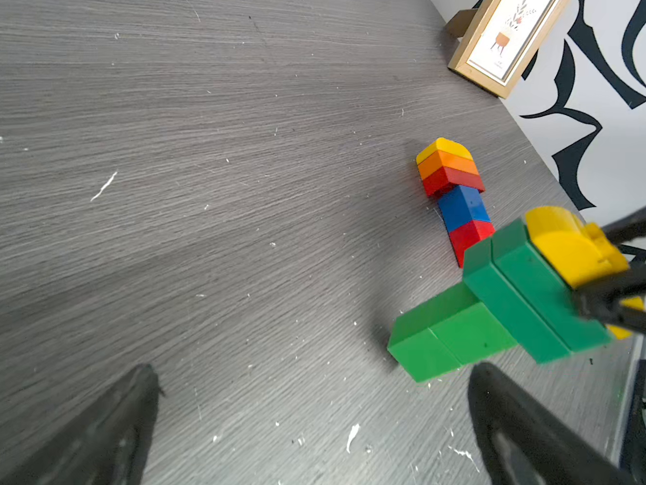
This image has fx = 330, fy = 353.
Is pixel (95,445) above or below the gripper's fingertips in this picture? Below.
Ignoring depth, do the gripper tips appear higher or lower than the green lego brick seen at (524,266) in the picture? Lower.
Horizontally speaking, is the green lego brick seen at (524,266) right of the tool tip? Yes.
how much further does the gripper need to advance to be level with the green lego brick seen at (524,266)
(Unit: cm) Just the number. 7.0
